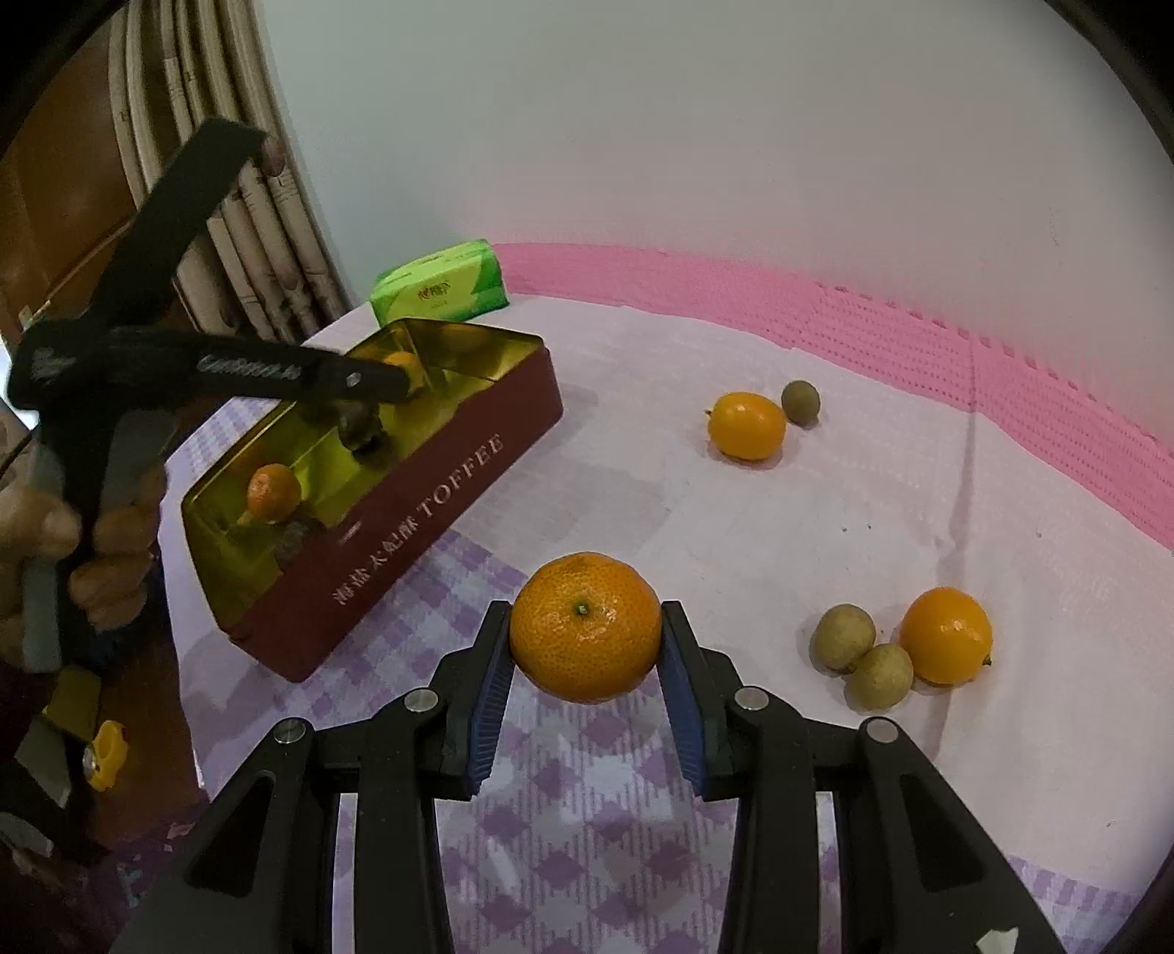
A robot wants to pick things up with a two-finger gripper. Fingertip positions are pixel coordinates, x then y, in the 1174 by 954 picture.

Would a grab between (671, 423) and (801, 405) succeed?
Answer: No

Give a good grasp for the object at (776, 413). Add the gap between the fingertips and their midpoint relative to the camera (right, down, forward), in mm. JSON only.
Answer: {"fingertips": [[675, 454], [812, 431]], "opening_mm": 79, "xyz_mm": [86, -29, 225]}

